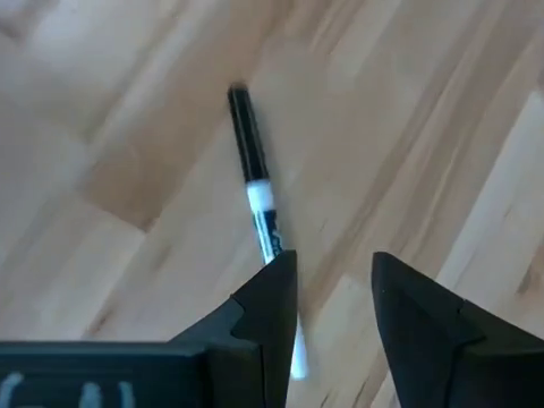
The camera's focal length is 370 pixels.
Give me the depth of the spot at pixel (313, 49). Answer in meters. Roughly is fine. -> 0.18 meters
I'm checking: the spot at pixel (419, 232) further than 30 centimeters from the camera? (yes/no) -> no
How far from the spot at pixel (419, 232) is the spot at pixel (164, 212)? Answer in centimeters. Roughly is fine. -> 12 centimeters
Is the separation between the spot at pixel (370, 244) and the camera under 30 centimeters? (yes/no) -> yes
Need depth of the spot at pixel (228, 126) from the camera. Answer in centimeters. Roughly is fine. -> 18 centimeters
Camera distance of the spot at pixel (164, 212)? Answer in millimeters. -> 173 millimeters
